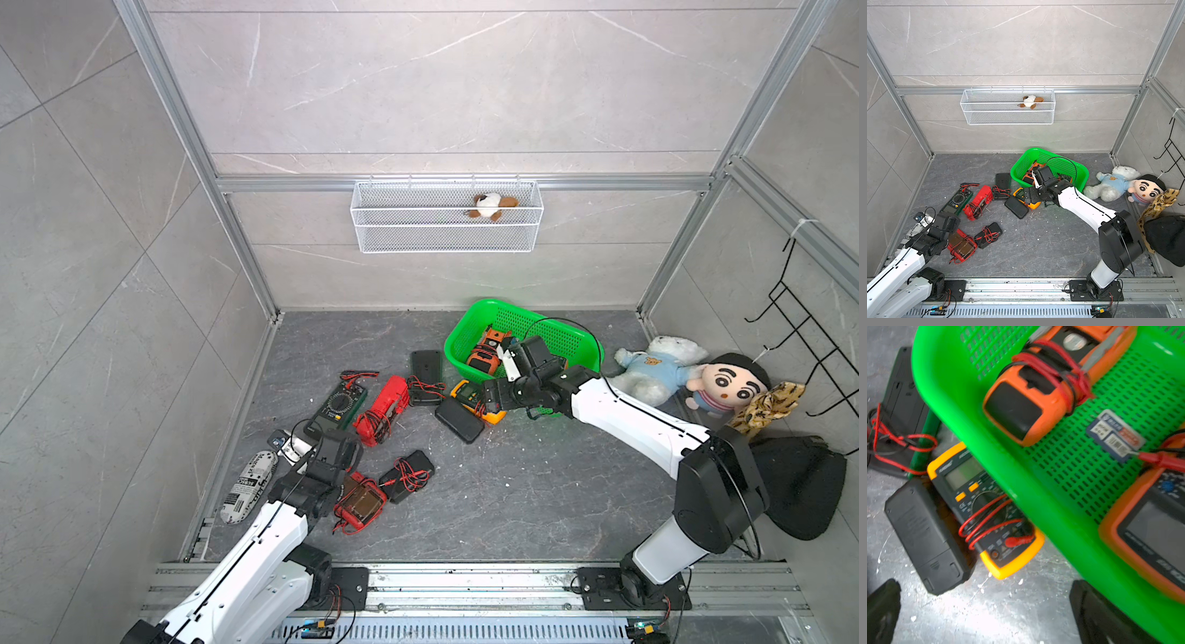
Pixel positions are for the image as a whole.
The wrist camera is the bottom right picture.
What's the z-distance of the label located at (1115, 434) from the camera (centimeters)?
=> 22.8 cm
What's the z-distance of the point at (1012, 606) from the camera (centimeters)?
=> 20.6 cm
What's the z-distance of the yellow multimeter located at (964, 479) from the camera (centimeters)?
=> 18.6 cm
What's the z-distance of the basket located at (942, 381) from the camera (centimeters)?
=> 14.9 cm
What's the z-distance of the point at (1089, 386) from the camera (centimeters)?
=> 19.2 cm
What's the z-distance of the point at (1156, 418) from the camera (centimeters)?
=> 23.2 cm
